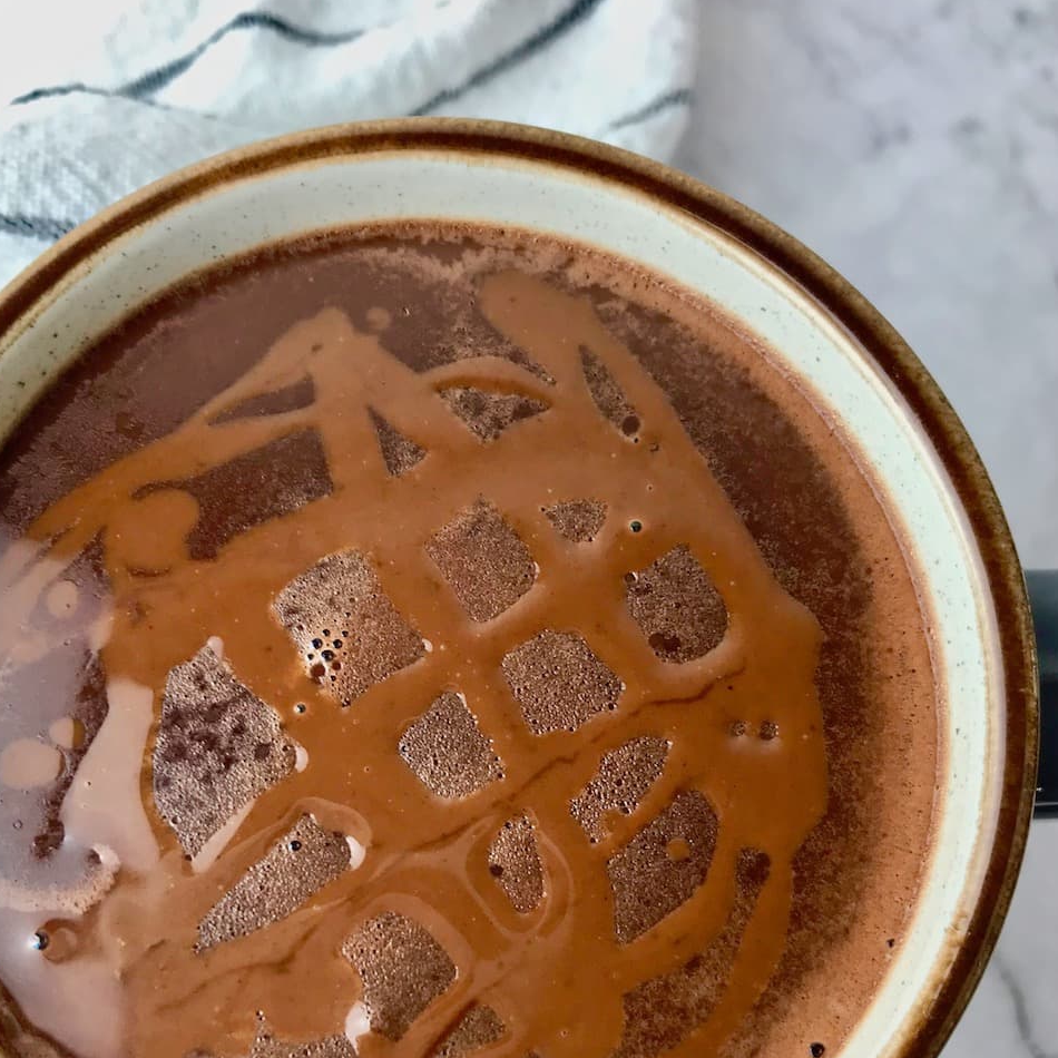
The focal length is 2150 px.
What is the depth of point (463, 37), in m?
0.19
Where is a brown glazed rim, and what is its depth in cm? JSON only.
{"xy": [956, 948], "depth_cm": 15.4}
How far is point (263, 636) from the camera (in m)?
0.16
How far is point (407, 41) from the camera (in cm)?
18.9
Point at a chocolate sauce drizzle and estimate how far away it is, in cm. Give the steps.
Location: (368, 743)
Opposite edges: (75, 1049), (703, 466)
Apparent span = sqrt((703 - 75)^2 + (1049 - 466)^2) = 857 px
Physical span ≈ 6.4 cm
Distance = focal length * physical span / apparent span = 2150 * 6.4 / 857 = 16.1 cm
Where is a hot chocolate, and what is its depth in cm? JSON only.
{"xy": [421, 743], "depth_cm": 15.9}
